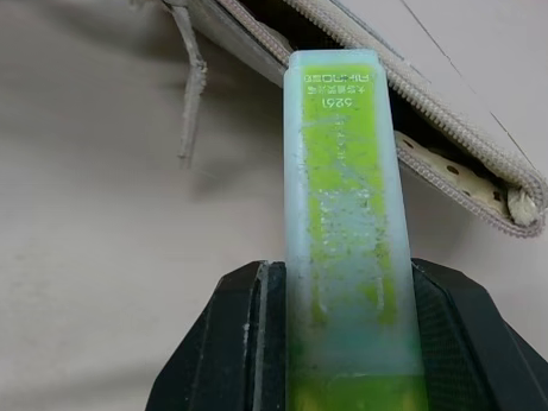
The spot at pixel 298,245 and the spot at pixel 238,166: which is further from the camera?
The spot at pixel 238,166.

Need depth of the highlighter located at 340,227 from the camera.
0.091 m.

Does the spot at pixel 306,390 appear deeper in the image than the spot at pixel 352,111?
No.

